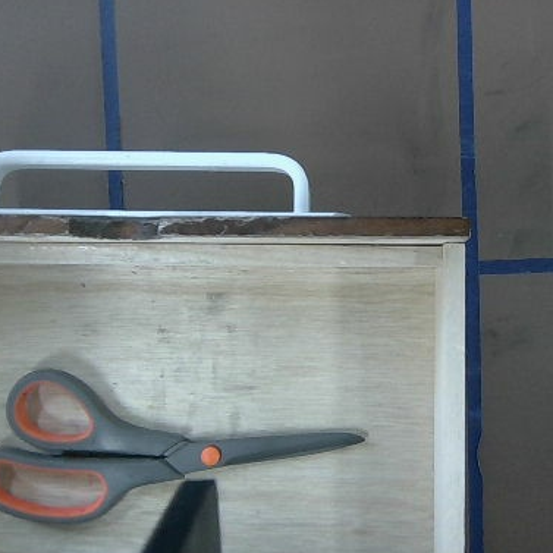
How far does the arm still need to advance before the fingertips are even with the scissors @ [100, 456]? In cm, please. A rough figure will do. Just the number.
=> 19
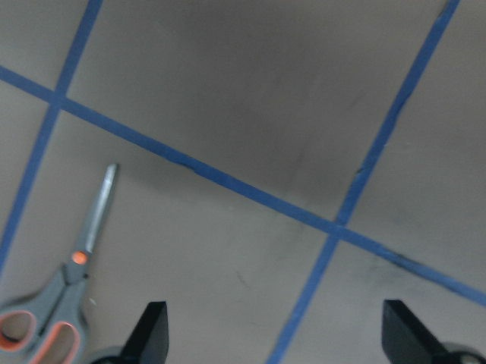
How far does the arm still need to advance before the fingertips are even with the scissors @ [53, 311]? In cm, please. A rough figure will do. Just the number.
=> 12
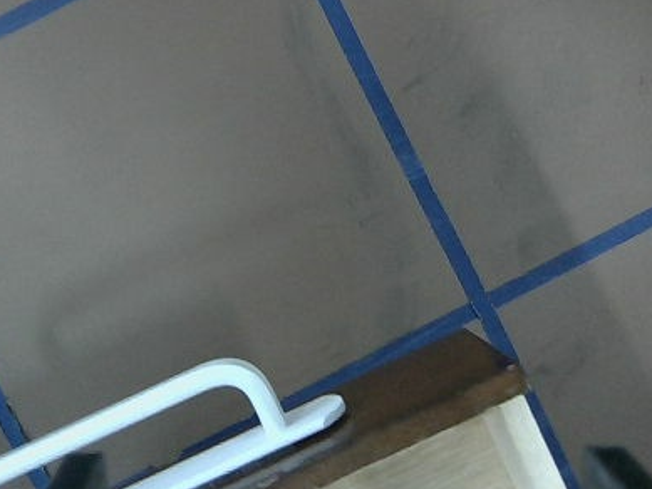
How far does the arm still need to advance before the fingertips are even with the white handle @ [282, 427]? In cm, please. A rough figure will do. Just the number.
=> 10
